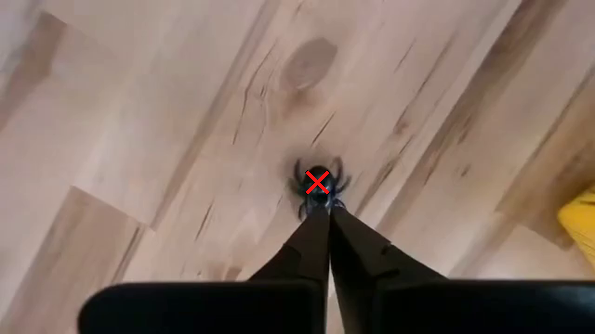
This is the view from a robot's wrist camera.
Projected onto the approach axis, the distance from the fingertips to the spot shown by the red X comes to 28 mm.
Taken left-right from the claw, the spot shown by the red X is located 4 mm left.
